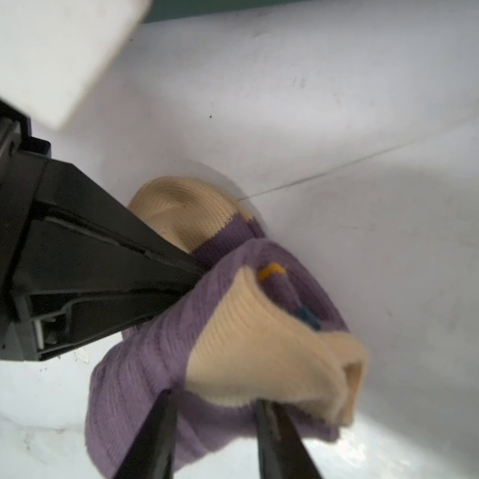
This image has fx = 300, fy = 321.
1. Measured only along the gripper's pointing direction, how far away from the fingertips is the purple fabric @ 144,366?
8 mm.
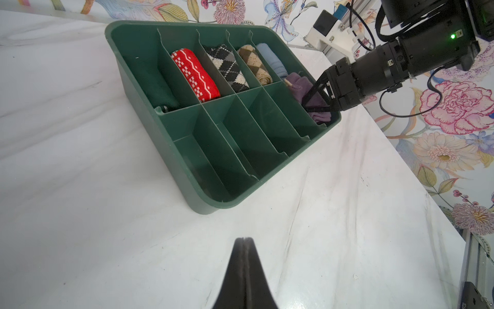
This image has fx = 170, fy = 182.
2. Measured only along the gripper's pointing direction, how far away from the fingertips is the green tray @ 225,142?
132 mm.
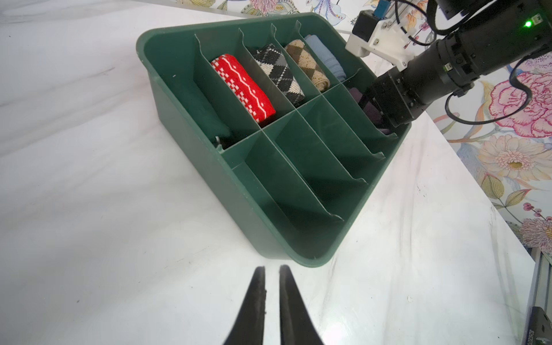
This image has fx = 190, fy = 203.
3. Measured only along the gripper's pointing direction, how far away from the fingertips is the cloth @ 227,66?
193 mm.
